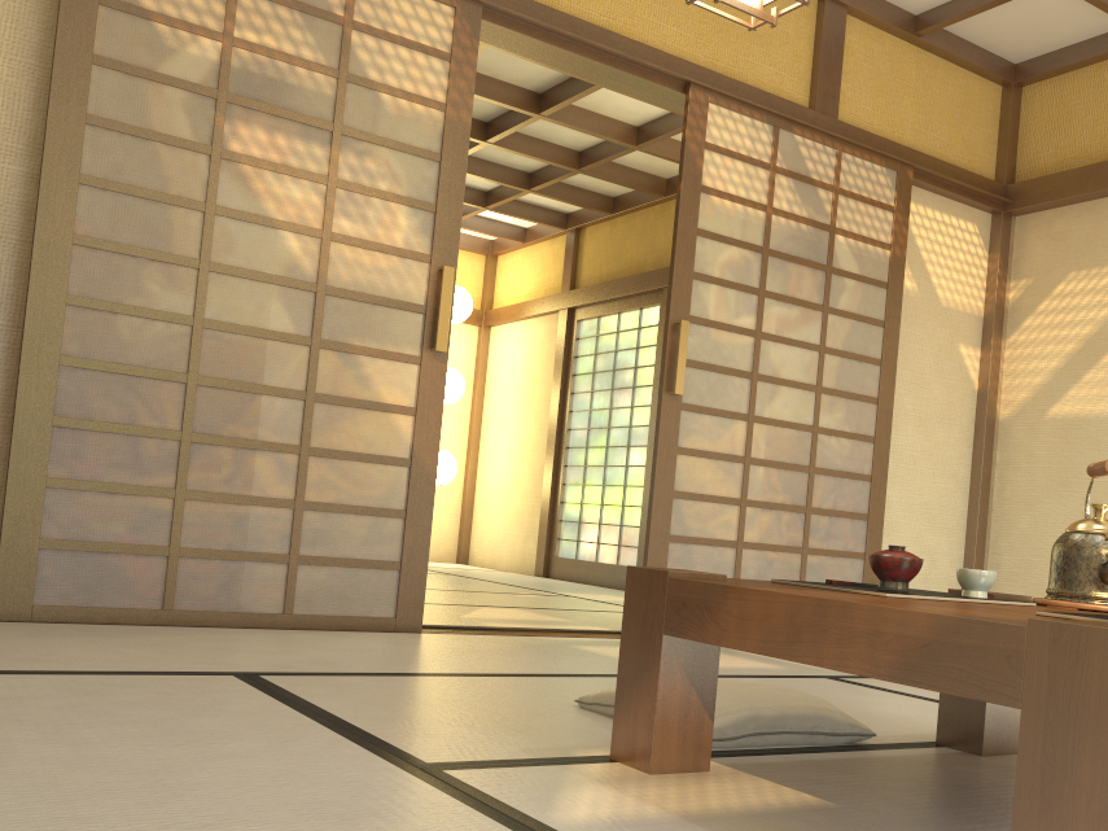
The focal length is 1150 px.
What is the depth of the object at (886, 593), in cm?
216.1
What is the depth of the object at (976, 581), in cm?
218.5
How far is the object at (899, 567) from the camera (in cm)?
212.9
